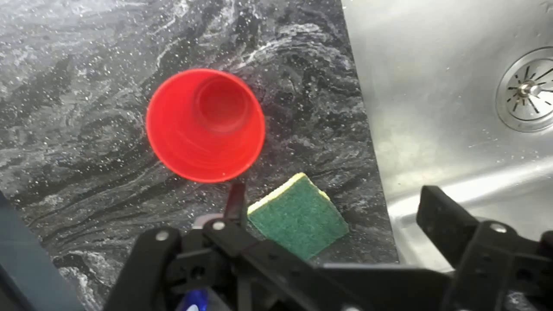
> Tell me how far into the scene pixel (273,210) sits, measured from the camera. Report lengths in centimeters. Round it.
31
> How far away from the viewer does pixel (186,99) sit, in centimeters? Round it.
27
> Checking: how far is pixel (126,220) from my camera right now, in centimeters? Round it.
34
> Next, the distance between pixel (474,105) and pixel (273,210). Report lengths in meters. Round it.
0.32
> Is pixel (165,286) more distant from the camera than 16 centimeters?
no
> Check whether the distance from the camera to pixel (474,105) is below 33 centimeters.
no
